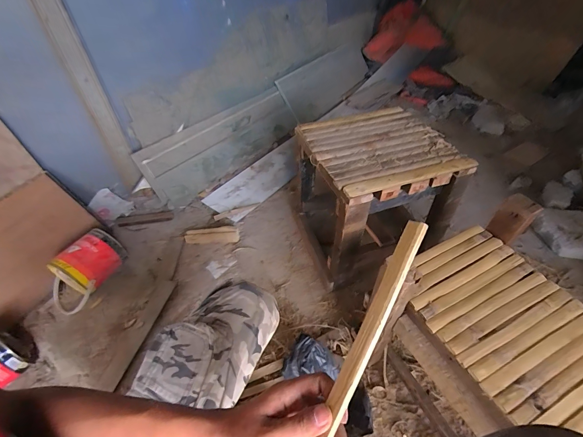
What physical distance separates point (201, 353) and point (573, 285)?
1156 mm

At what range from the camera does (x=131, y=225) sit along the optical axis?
112.7 cm

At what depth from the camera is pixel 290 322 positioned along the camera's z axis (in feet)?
2.79

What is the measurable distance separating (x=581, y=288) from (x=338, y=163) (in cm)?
90.5

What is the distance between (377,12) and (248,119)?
1743 mm

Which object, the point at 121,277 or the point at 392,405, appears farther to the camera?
the point at 121,277

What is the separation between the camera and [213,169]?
128.6 centimetres

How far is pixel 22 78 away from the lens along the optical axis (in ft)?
2.63

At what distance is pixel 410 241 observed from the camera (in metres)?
0.27

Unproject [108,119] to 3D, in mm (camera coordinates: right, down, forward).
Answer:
(-651, -354, 1024)

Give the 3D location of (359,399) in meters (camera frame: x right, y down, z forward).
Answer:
(0.144, 0.386, 0.614)

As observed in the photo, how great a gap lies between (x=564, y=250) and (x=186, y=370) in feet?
4.09

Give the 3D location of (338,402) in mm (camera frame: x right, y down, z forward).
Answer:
(43, 166, 260)

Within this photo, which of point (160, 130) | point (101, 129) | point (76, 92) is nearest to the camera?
point (76, 92)

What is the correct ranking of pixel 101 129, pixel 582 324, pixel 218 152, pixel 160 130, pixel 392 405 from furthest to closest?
pixel 218 152 > pixel 160 130 > pixel 101 129 > pixel 392 405 > pixel 582 324

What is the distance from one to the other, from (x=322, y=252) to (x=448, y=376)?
1.893 feet

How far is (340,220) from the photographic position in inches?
29.14

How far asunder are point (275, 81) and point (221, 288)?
4.567 feet

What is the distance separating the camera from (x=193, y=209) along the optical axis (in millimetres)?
1206

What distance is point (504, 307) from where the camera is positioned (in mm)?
541

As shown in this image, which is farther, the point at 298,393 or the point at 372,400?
the point at 372,400

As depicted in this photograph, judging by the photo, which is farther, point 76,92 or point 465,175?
point 76,92

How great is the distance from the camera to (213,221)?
114.4 cm
